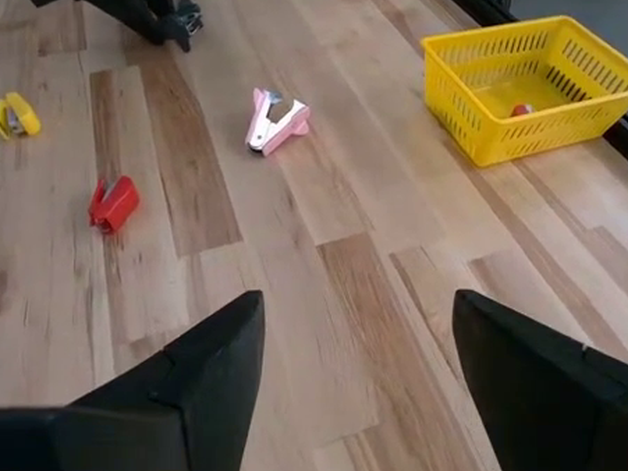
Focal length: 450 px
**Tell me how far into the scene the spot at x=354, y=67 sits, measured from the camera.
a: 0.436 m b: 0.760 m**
a

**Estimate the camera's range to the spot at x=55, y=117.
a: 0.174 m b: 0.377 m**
b

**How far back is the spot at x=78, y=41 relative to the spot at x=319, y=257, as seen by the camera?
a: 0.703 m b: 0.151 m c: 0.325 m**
b

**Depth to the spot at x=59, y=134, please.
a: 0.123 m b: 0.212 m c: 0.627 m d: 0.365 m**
d

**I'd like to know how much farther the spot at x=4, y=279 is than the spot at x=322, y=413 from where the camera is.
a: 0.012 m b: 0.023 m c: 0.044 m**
c

